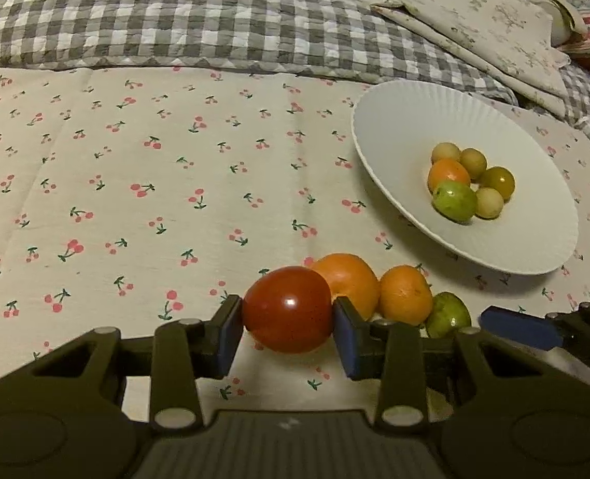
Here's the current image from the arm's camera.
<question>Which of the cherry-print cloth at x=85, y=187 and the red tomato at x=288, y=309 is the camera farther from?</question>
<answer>the cherry-print cloth</answer>
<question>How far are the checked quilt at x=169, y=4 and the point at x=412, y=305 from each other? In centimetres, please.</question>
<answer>35.8 centimetres</answer>
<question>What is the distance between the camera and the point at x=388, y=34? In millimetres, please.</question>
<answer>382 millimetres</answer>
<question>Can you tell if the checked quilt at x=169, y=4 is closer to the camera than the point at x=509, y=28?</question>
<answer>yes</answer>
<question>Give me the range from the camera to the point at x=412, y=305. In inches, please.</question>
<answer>8.2 inches</answer>
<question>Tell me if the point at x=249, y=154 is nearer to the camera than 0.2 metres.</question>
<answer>no</answer>
